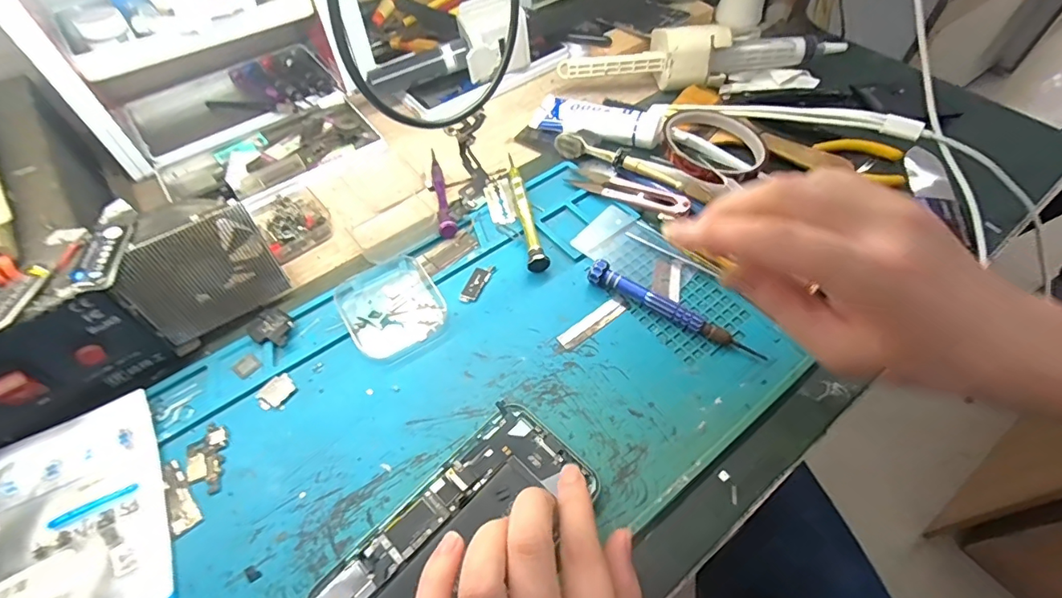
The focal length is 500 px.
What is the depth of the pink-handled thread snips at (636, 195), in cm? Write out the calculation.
Endpoints: (570, 179), (688, 213)
Physical size ~ 9.9 cm
Apparent size = sqrt((688 - 570)**2 + (213 - 179)**2) = 123 px
Distance = focal length * physical size / apparent size = 500 * 9.9 / 123 = 40.2 cm
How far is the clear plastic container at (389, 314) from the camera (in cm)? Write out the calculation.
Endpoints: (349, 336), (437, 287)
Physical size ~ 6.9 cm
Apparent size = sqrt((437 - 349)**2 + (336 - 287)**2) = 101 px
Distance = focal length * physical size / apparent size = 500 * 6.9 / 101 = 34.2 cm
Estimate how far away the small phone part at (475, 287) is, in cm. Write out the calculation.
Endpoints: (489, 267), (466, 303)
Physical size ~ 3.1 cm
Apparent size = sqrt((489 - 466)**2 + (303 - 267)**2) = 43 px
Distance = focal length * physical size / apparent size = 500 * 3.1 / 43 = 36.0 cm
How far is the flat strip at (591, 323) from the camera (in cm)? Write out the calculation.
Endpoints: (561, 346), (623, 301)
Physical size ~ 5.2 cm
Apparent size = sqrt((623 - 561)**2 + (346 - 301)**2) = 77 px
Distance = focal length * physical size / apparent size = 500 * 5.2 / 77 = 33.8 cm
